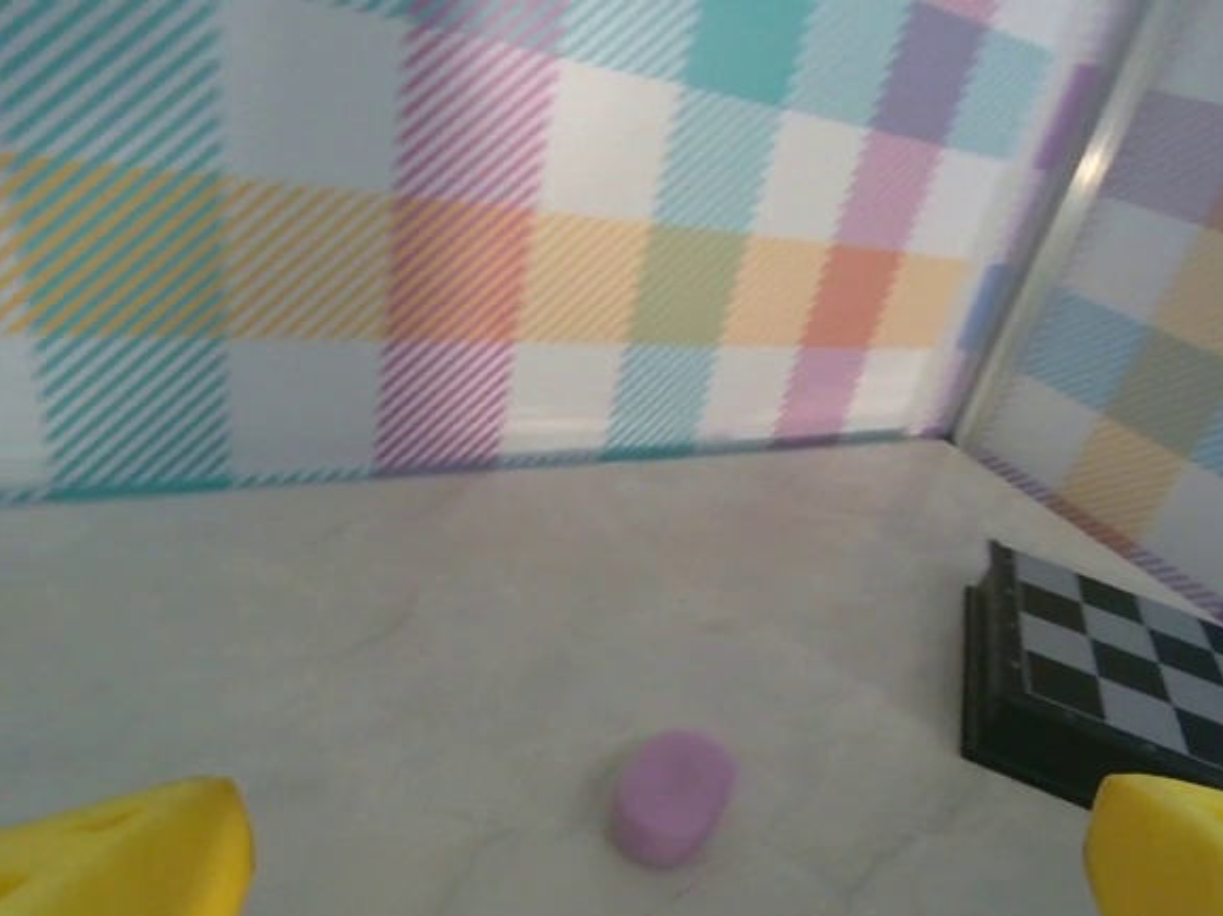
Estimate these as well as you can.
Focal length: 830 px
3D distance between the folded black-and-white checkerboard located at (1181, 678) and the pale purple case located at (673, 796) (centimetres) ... 31.8
